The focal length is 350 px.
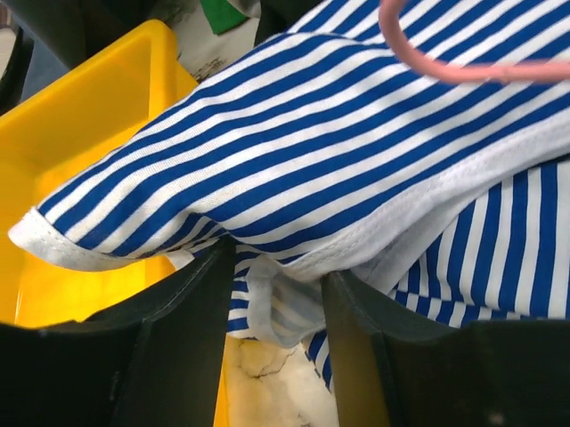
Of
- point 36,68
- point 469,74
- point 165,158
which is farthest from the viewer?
point 36,68

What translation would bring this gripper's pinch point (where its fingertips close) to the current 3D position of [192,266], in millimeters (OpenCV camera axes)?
(-24, -3, -37)

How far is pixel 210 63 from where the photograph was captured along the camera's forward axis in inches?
11.15

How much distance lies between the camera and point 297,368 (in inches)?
7.26

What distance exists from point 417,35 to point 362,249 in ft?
0.282

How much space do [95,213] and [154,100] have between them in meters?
0.113

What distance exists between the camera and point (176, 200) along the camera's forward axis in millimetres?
113

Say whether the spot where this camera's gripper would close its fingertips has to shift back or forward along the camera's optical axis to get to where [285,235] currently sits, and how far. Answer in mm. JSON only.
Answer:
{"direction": "back", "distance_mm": 31}

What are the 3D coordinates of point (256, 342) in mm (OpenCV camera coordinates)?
(-18, 71, 198)

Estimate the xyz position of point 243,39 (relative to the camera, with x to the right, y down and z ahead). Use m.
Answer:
(-0.034, -0.141, 0.273)

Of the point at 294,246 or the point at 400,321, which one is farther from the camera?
the point at 294,246

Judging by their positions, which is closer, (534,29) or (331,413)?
(331,413)

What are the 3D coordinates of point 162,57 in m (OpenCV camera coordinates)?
(-0.076, -0.098, 0.211)

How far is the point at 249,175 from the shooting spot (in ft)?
0.384

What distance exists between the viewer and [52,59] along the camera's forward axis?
325mm

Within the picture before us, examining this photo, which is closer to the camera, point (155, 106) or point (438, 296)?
point (438, 296)

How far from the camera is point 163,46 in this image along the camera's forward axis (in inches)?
8.43

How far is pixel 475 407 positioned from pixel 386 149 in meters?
0.108

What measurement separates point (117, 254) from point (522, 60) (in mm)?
155

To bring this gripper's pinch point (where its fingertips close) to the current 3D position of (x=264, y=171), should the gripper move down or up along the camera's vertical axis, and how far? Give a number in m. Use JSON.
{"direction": "up", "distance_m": 0.034}

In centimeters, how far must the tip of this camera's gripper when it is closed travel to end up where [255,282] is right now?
1.2

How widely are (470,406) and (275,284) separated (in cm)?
11.7

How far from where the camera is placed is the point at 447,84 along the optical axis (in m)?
0.126

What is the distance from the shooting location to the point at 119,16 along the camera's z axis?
29.9 centimetres

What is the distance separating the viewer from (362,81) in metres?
0.128

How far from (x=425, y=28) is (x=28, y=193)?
376mm

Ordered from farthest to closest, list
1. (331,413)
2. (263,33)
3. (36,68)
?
1. (36,68)
2. (263,33)
3. (331,413)
